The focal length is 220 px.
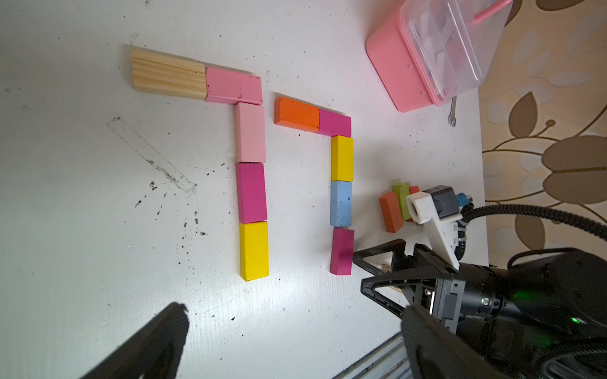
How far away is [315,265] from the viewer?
30.6cm

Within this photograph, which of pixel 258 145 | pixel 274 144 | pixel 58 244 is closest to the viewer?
pixel 58 244

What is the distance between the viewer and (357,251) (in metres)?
0.343

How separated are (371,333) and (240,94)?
1.245ft

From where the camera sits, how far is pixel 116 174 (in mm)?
189

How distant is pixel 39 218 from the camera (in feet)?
0.533

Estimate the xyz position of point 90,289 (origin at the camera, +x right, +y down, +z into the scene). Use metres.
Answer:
(-0.174, 0.077, 0.177)

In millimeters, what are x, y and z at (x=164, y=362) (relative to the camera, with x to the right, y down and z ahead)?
(-51, 59, 80)

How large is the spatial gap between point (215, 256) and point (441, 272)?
9.33 inches

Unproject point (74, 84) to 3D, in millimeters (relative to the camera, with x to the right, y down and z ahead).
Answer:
(-187, -81, 175)

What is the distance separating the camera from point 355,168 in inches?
13.98

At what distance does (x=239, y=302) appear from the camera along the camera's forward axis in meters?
0.246

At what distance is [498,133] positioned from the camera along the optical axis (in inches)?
25.92

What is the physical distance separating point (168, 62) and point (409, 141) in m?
0.409

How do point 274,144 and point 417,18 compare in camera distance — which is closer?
point 274,144

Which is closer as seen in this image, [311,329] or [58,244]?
[58,244]

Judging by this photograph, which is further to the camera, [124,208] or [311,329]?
[311,329]

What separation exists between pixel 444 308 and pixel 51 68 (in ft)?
1.342

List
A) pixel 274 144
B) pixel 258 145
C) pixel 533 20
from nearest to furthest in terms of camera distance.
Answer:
pixel 258 145, pixel 274 144, pixel 533 20

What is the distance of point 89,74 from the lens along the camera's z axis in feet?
0.593

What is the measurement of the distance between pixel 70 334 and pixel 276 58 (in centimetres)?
32.1

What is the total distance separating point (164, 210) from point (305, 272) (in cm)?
18.2

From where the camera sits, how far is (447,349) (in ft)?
0.231
